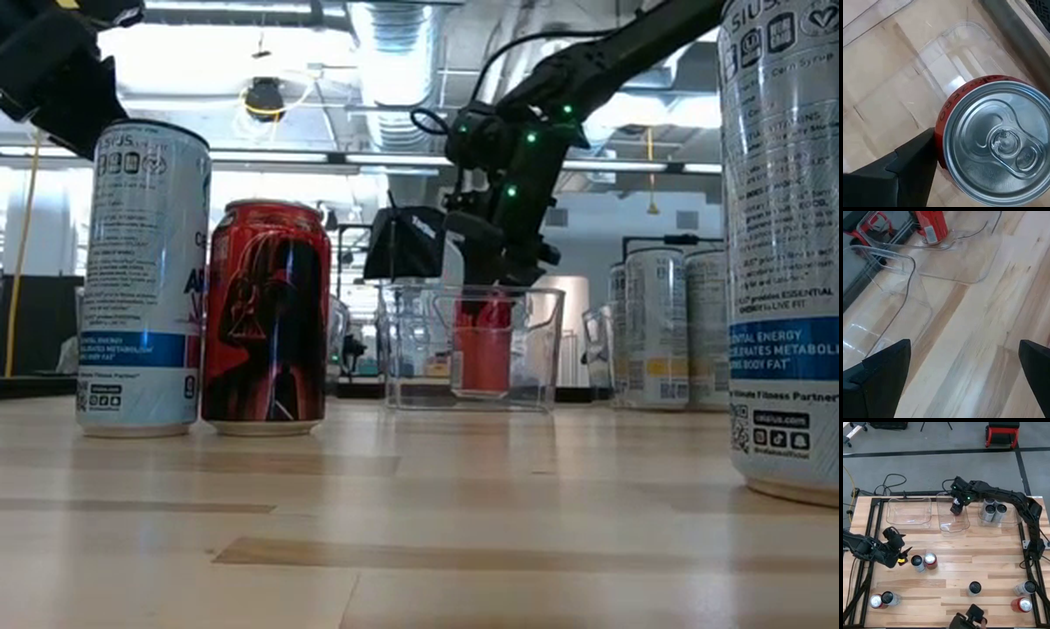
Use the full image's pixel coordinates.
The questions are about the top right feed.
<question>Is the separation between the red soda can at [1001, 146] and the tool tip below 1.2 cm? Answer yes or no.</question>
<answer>No</answer>
